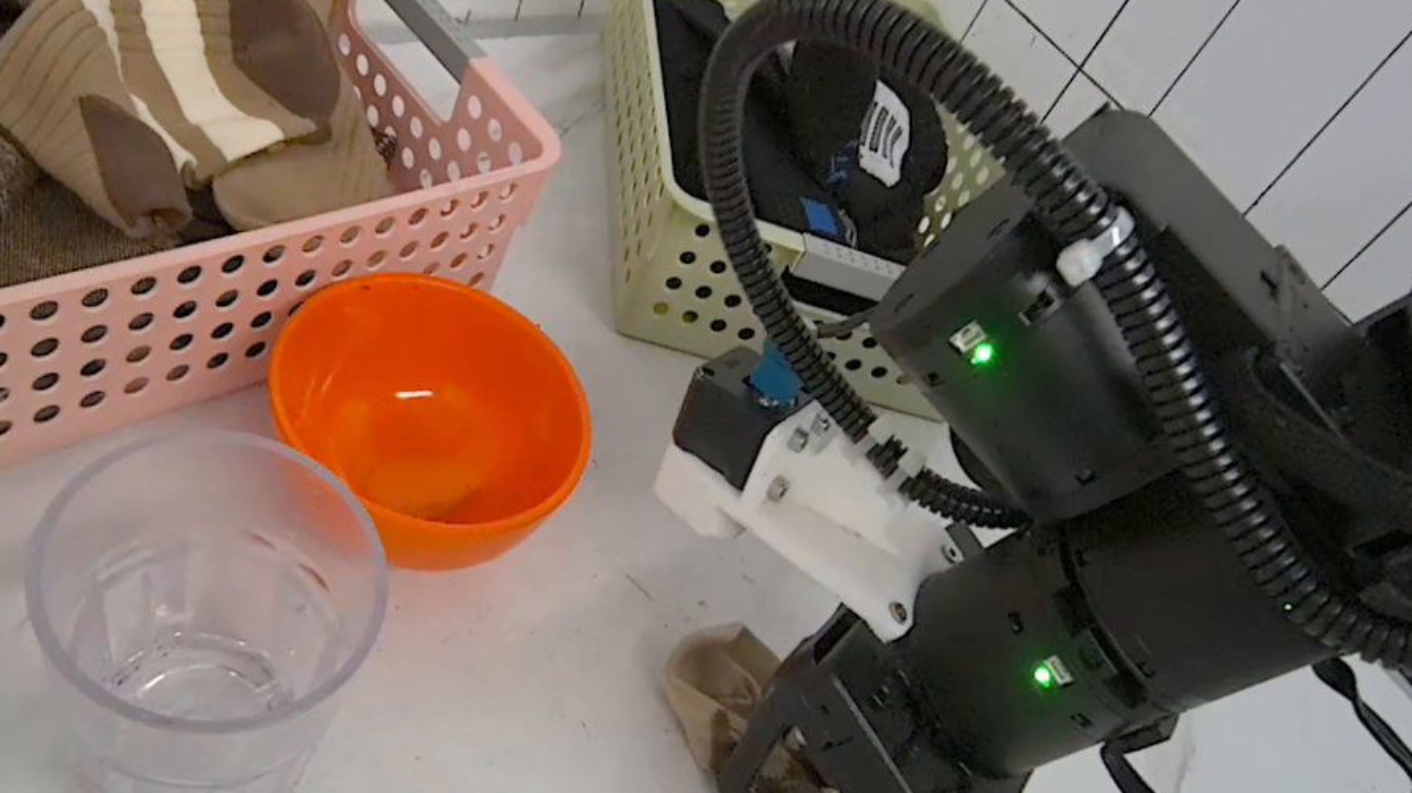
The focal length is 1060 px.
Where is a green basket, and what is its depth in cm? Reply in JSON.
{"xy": [680, 305], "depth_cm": 49.2}
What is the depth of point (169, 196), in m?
0.369
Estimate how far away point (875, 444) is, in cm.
29.5
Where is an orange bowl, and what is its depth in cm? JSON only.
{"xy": [427, 397], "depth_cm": 41.0}
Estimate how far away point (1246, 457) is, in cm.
20.0
